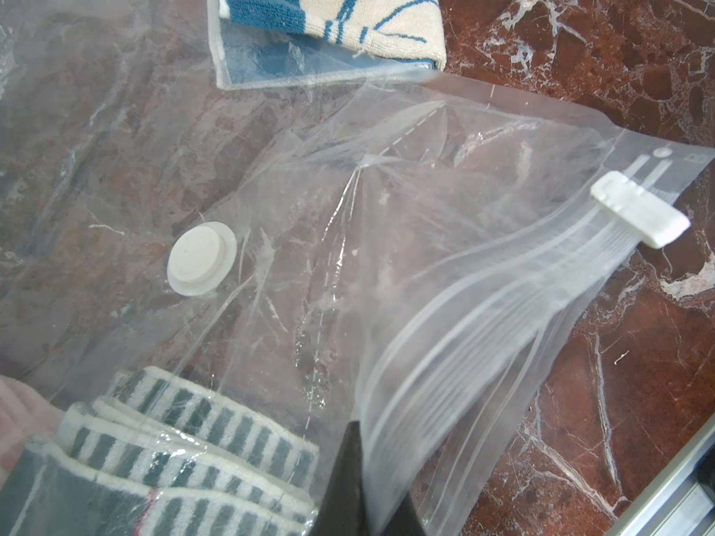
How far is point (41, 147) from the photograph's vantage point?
0.24m

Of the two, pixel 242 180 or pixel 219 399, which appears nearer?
pixel 219 399

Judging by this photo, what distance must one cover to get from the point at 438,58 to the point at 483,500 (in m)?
0.33

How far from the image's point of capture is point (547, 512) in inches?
9.15

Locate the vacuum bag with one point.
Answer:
(452,279)

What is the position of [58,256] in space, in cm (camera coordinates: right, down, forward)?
(-22.7, -0.8, 23.7)

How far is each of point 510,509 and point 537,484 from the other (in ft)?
0.09

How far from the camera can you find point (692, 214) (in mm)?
266

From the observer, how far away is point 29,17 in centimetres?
25.4

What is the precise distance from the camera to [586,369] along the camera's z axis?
24.6 cm

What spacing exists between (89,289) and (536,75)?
417mm

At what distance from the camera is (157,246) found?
9.48 inches

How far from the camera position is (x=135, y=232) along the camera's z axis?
0.791ft

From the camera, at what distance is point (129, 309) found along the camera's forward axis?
0.23m

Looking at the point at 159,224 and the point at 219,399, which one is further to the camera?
the point at 159,224

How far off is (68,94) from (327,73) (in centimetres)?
21.0

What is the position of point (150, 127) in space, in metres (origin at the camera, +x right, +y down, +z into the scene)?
(-0.168, -0.108, 0.250)
